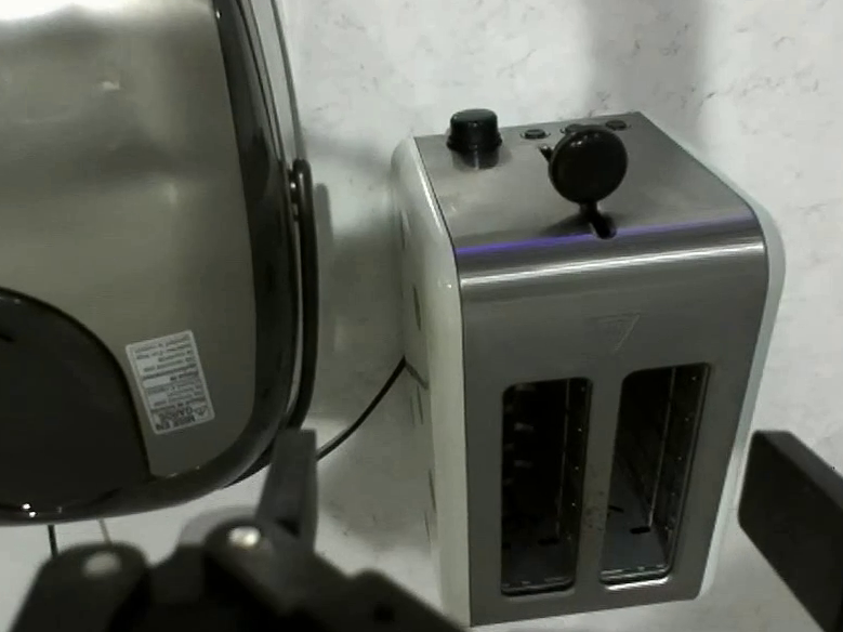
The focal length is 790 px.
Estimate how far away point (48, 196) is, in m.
0.26
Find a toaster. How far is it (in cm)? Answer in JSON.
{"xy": [600, 316], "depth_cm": 33.1}
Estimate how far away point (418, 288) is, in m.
0.37
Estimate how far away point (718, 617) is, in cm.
65.9
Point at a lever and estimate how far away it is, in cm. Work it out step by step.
Pixel: (587, 167)
Edge pixels: (559, 193), (617, 135)
Size in pixels = √((617 − 559)² + (193 − 135)²) = 82 px
Physical size ≈ 3.2 cm
Depth = focal length × physical size / size in pixels = 790 × 3.2 / 82 = 30.8 cm
